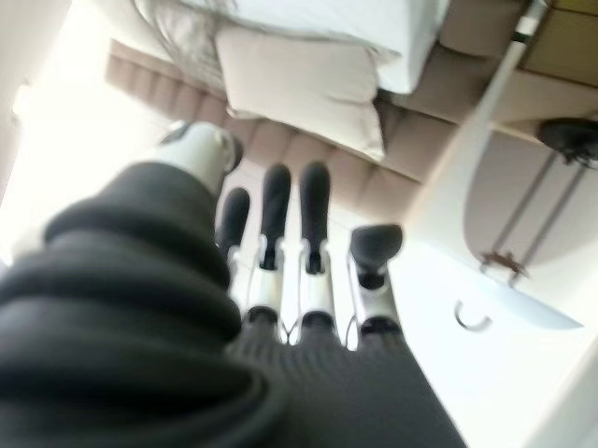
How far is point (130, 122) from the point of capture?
1.987 m

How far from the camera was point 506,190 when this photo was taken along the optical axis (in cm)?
97.6

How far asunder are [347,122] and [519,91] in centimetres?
44.5

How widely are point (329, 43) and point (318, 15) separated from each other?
9.7 cm

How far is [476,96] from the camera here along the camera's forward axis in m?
0.910

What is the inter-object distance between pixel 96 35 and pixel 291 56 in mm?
1930

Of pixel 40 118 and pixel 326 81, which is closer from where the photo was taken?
pixel 326 81

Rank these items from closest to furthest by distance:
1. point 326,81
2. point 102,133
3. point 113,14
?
point 326,81 < point 113,14 < point 102,133

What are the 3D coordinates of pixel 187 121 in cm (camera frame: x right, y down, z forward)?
(-47.3, -45.1, 156.3)

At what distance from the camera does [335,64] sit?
0.843m

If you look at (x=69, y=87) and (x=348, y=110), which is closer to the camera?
(x=348, y=110)

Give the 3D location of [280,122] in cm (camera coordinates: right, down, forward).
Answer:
(2.1, -36.8, 127.8)

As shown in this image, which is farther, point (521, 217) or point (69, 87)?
point (69, 87)

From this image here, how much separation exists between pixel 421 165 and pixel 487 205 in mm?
264

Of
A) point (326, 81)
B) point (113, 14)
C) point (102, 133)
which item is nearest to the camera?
point (326, 81)

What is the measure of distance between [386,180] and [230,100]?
751 mm

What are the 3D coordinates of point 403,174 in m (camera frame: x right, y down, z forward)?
(0.459, -0.115, 1.048)

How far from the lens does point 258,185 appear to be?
1488mm

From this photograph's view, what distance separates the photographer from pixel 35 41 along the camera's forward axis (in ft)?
7.327

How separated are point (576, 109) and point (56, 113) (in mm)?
3008

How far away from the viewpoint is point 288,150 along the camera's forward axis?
1271 mm

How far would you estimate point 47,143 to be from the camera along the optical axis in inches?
94.54

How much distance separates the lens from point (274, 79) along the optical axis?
1004 mm
